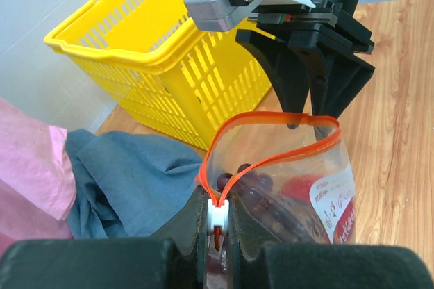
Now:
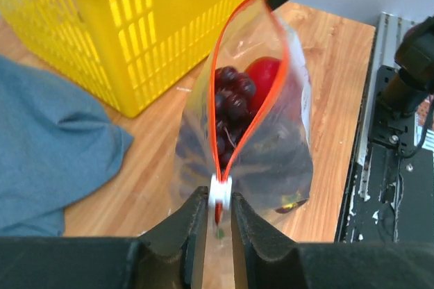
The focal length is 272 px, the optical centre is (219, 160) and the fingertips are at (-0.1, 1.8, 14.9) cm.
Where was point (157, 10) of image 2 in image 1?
[219, 65]
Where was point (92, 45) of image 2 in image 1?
[178, 106]
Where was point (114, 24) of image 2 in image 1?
[190, 86]
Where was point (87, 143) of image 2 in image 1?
[188, 182]
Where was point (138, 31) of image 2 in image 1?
[209, 85]
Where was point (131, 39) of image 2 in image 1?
[205, 93]
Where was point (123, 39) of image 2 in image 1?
[198, 94]
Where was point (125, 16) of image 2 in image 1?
[196, 77]
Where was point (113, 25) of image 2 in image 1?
[189, 87]
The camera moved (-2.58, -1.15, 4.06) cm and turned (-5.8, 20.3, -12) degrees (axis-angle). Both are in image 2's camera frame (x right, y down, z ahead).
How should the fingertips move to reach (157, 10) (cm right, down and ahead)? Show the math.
Match in image 1: (219, 65)
Lens distortion: small, but the parallax is too slight for a reliable depth
Estimated depth ≈ 31.1 cm
Right of the camera ≈ -7.2 cm
Down from the camera ≈ -17.4 cm
From the fingertips = (right, down, depth) - fingertips = (-7.2, -17.4, 31.1) - (-0.1, 1.8, 14.9) = (-7.1, -19.2, 16.2) cm
If I closed now, would that point be between the fingertips? no
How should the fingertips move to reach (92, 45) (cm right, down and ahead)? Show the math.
Match in image 1: (178, 106)
Lens distortion: small
With the camera's turn undone = (178, 106) rotated by (5.8, -20.3, 12) degrees = (85, 48)
Parallax in x = 85 - 92 = -7 px, too small to triangulate
Estimated depth ≈ 29.4 cm
Right of the camera ≈ -14.0 cm
Down from the camera ≈ -12.6 cm
From the fingertips = (right, down, depth) - fingertips = (-14.0, -12.6, 29.4) - (-0.1, 1.8, 14.9) = (-13.9, -14.4, 14.5) cm
If I closed now, would that point be between the fingertips? no
